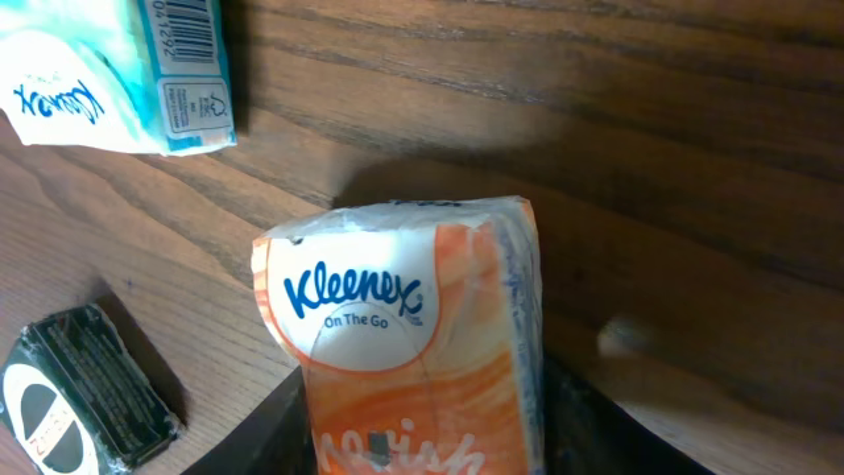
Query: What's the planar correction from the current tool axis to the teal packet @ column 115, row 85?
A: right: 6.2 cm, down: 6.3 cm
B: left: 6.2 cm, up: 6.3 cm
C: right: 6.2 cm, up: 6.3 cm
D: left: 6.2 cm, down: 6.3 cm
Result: B
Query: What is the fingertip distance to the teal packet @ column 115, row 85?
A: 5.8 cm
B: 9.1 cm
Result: B
